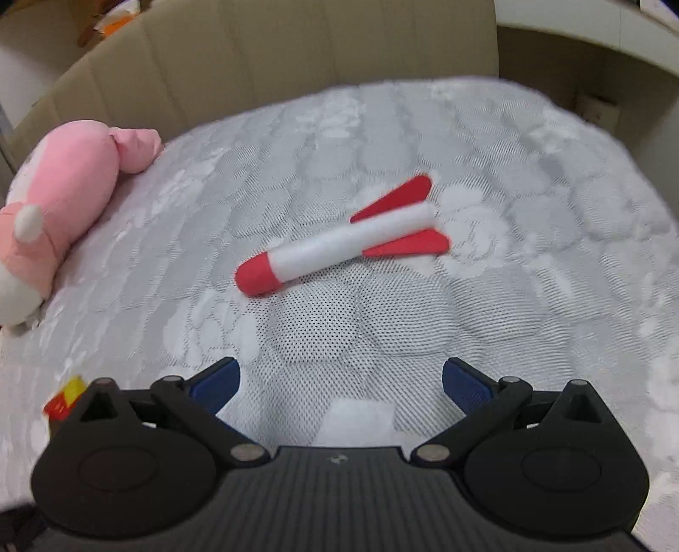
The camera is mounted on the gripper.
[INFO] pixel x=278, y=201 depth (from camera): 35.2cm
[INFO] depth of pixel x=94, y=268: 37.6cm
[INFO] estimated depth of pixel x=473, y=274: 23.9cm
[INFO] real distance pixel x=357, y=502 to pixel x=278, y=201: 34.6cm
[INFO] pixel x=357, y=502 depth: 4.5cm
